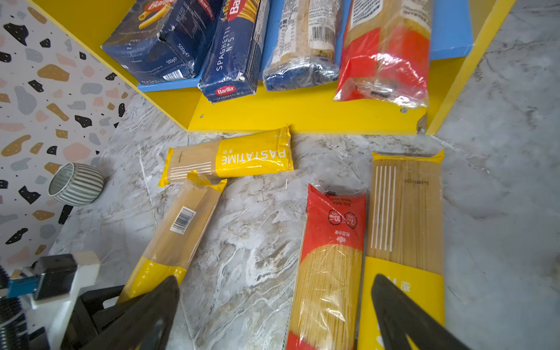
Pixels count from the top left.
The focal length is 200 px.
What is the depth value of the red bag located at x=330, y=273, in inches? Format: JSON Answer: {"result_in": 10}
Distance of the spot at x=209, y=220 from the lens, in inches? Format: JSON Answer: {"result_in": 15}
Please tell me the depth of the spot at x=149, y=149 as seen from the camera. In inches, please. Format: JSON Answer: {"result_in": 21}
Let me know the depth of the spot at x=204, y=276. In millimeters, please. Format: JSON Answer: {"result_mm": 340}
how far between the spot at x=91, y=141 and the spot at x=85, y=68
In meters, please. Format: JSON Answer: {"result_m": 0.21}
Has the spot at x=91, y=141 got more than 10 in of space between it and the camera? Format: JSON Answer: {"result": true}
